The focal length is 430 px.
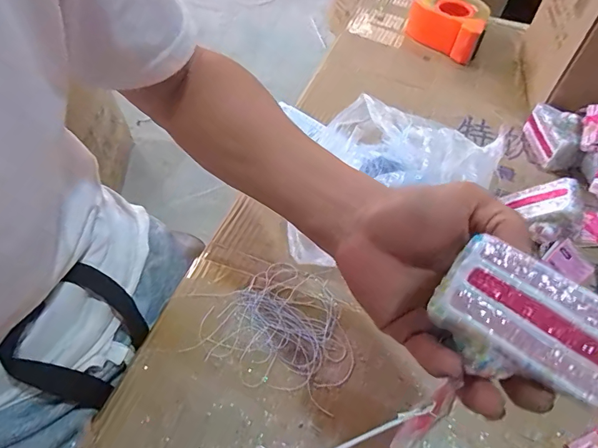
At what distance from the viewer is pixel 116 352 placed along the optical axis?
39.6cm

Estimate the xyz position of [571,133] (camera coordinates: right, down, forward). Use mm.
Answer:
(349, -117, 560)

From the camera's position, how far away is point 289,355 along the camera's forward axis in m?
0.418

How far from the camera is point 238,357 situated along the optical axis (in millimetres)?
414

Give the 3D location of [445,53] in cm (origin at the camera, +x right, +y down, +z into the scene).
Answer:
(25.3, -29.7, 75.1)

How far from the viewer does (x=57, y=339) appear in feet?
1.135

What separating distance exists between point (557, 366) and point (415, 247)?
3.95 inches

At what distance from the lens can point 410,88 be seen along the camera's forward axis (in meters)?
0.718

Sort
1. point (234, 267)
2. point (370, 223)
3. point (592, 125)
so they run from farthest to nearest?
point (592, 125) → point (234, 267) → point (370, 223)

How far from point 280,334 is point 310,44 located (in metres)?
1.973

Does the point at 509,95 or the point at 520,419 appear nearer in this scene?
the point at 520,419

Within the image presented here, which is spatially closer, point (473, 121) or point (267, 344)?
point (267, 344)

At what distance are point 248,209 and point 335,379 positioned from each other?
22.3 centimetres

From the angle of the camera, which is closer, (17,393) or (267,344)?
(17,393)

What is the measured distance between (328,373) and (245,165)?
0.701 ft

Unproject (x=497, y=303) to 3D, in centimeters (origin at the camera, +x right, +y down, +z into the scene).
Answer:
(10.0, 4.0, 22.0)

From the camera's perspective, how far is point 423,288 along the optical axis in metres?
0.284

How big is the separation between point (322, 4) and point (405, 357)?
203.4 centimetres

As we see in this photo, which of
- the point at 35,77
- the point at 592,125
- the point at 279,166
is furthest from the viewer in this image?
the point at 592,125

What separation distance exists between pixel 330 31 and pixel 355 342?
1.908m

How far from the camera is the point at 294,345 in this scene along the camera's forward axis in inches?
16.67

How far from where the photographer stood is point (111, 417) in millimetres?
367

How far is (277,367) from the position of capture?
41.1 cm
